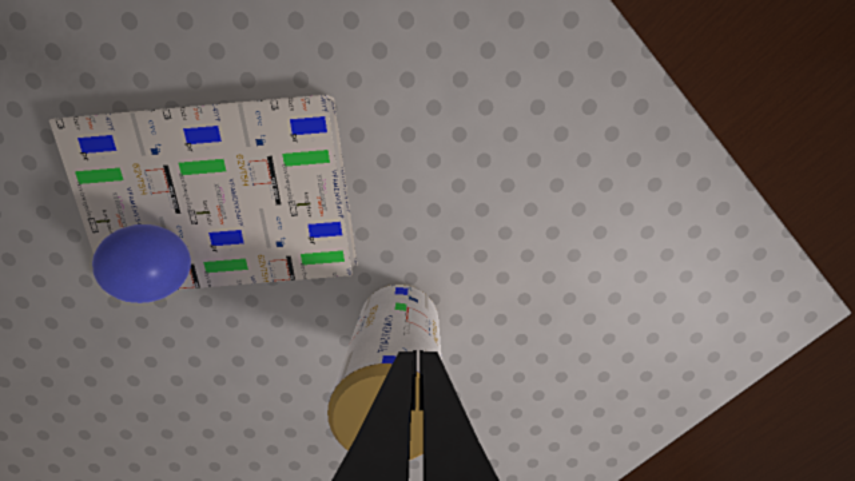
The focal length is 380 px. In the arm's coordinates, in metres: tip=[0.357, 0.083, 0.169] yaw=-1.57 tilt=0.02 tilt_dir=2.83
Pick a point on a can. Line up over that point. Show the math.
Can: pixel (374, 353)
Going straight down, the gripper lands at: (421, 233)
Gap right in the image: about -0.025 m
Gap up in the image: about -0.043 m
Image right, in the arm's axes = (cos(yaw), sin(yaw)) = (cos(-1.57), sin(-1.57)) = (0.001, -1.000)
Image up, in the arm's axes = (-sin(yaw), cos(yaw)) = (1.000, 0.001)
Move = gap right * image right + gap up * image up = -0.025 * (0.001, -1.000) + (-0.043) * (1.000, 0.001) = (-0.043, 0.025) m
Goal = tip + move = (0.357, 0.083) + (-0.043, 0.025) = (0.314, 0.108) m
Distance to move = sqrt((-0.043)^2 + 0.025^2) = 0.050 m
Lined up before moving (within 0.02 m)? 0.050 >= 0.02, so no
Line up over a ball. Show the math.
Ball: pixel (140, 263)
Going straight down, the gripper lands at: (421, 233)
Gap right in the image: about -0.173 m
Gap up in the image: about -0.004 m
Image right, in the arm's axes = (cos(yaw), sin(yaw)) = (cos(-1.57), sin(-1.57)) = (0.001, -1.000)
Image up, in the arm's axes = (-sin(yaw), cos(yaw)) = (1.000, 0.001)
Move = gap right * image right + gap up * image up = -0.173 * (0.001, -1.000) + (-0.004) * (1.000, 0.001) = (-0.004, 0.173) m
Goal = tip + move = (0.357, 0.083) + (-0.004, 0.173) = (0.353, 0.256) m
Distance to move = sqrt((-0.004)^2 + 0.173^2) = 0.173 m
Lined up before moving (within 0.02 m)? 0.173 >= 0.02, so no
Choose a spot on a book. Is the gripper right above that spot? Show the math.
Book: pixel (219, 185)
Going straight down, the gripper lands at: (421, 233)
Gap right in the image: about -0.144 m
Gap up in the image: about 0.039 m
Image right, in the arm's axes = (cos(yaw), sin(yaw)) = (cos(-1.57), sin(-1.57)) = (0.001, -1.000)
Image up, in the arm's axes = (-sin(yaw), cos(yaw)) = (1.000, 0.001)
Move = gap right * image right + gap up * image up = -0.144 * (0.001, -1.000) + 0.039 * (1.000, 0.001) = (0.039, 0.144) m
Goal = tip + move = (0.357, 0.083) + (0.039, 0.144) = (0.396, 0.227) m
Distance to move = sqrt(0.039^2 + 0.144^2) = 0.149 m
Lined up (within 0.02 m)? 0.149 >= 0.02, so no
